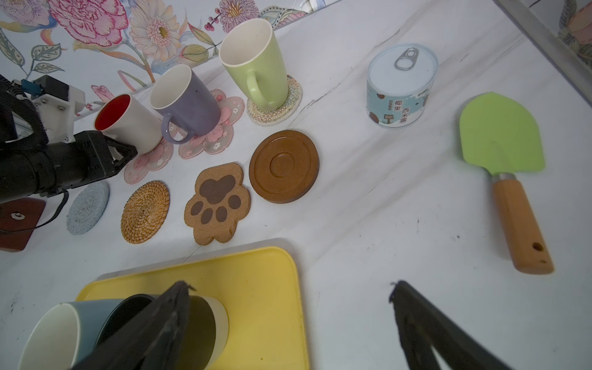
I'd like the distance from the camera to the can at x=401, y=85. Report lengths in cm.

Roughly 23.5 cm.

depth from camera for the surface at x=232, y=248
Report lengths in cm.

Its depth is about 29.6 cm.

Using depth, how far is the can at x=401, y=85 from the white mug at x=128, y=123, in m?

They're about 0.435 m apart.

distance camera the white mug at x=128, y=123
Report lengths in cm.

About 36.9 cm from the camera.

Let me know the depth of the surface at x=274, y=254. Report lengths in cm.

Approximately 26.7 cm.

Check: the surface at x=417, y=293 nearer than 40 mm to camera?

no

